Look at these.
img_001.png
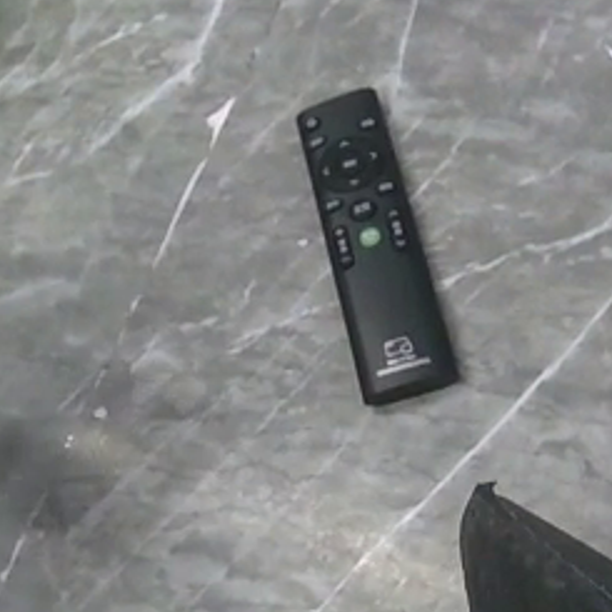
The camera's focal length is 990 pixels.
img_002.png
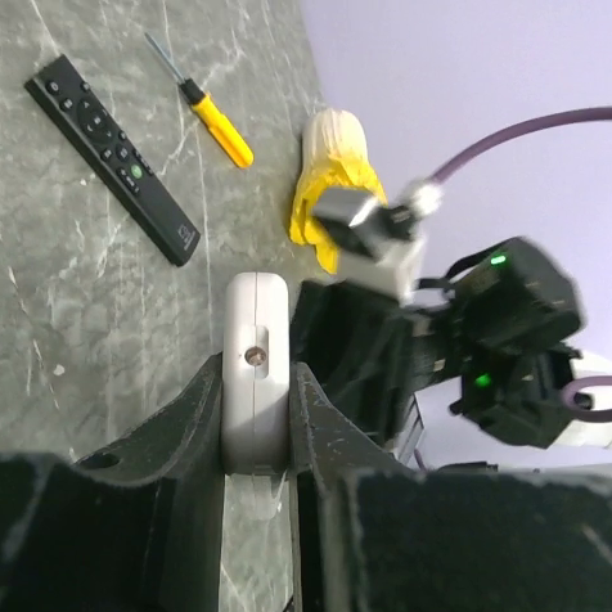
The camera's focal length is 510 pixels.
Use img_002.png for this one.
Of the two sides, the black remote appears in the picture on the left.
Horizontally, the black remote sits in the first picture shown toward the right.
